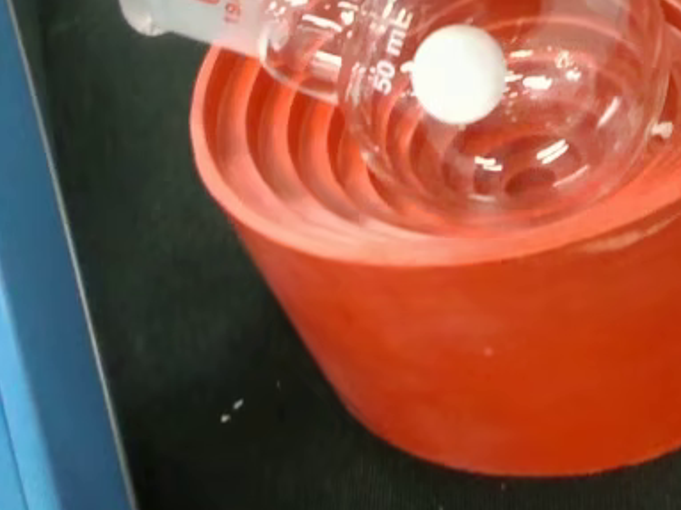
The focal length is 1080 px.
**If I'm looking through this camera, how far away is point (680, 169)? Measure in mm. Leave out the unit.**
125

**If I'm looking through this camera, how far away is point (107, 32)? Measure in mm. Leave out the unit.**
286

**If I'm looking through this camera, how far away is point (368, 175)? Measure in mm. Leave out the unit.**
163

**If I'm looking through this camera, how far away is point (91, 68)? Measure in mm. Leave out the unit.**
277

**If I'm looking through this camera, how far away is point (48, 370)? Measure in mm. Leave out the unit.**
145

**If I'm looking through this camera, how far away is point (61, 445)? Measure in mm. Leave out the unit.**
138

